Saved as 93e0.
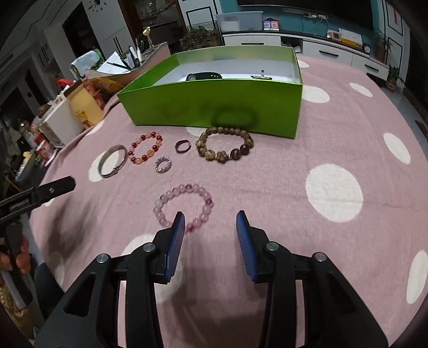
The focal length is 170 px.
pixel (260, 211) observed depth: 142 millimetres.
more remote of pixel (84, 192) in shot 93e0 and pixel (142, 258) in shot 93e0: Pixel (84, 192) in shot 93e0.
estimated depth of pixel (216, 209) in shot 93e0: 152 millimetres.
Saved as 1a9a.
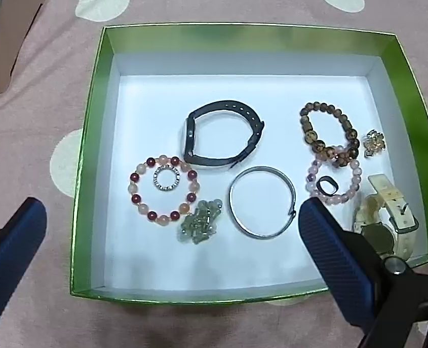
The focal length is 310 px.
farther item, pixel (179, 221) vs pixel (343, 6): Pixel (343, 6).
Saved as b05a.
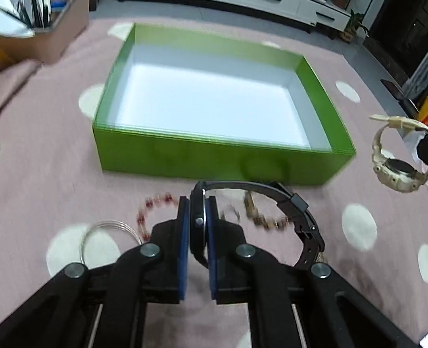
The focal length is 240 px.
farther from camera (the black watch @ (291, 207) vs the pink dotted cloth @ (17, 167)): The pink dotted cloth.
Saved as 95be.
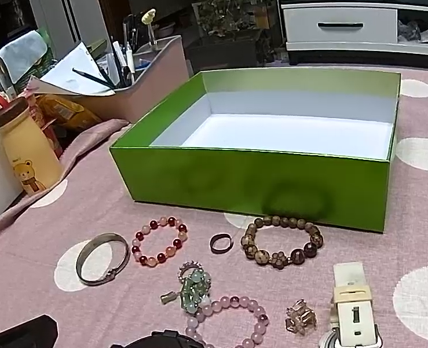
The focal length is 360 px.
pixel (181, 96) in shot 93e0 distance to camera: 191 millimetres.
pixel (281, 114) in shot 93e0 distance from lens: 161 millimetres.
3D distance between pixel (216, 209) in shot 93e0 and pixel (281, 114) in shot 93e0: 122 millimetres.
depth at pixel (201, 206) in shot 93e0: 158 millimetres.
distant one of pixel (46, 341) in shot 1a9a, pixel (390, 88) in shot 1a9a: Pixel (390, 88) in shot 1a9a.
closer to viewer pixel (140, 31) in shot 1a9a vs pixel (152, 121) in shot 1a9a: Pixel (140, 31) in shot 1a9a.
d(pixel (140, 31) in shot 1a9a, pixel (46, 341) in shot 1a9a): 277 millimetres.
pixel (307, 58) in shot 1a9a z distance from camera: 275 millimetres.
